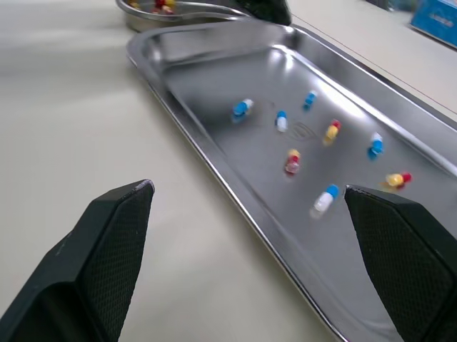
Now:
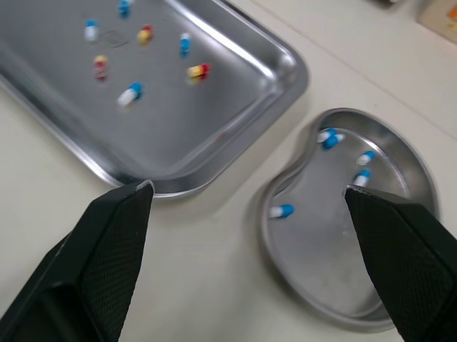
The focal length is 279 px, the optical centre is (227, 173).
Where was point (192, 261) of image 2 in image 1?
out of view
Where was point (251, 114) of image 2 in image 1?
out of view
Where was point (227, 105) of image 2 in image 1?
hidden
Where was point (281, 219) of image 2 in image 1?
out of view
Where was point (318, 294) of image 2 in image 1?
out of view
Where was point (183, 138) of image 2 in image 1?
hidden
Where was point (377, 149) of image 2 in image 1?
out of view
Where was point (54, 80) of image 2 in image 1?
[247, 169]
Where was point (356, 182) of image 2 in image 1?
out of view
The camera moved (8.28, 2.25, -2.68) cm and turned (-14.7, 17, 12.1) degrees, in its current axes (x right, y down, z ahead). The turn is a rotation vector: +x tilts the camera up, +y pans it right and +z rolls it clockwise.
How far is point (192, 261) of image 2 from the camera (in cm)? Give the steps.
Match in image 1: out of view, so can't triangulate
Estimated depth ≈ 16.9 cm
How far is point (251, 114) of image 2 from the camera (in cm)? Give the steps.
Match in image 1: out of view, so can't triangulate
Estimated depth ≈ 24.6 cm
